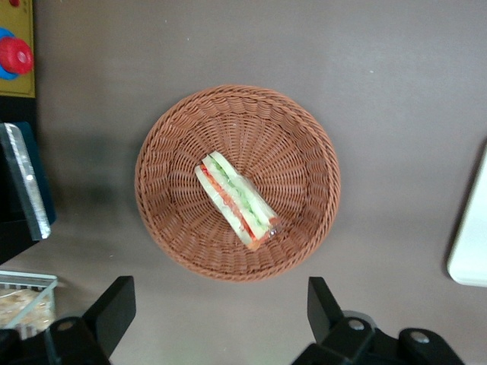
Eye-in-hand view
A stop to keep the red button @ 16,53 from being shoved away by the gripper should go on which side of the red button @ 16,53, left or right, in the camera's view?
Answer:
left
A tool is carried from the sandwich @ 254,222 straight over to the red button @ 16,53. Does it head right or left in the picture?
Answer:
left
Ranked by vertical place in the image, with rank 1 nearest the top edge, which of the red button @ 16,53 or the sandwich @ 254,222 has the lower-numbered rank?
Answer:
the red button
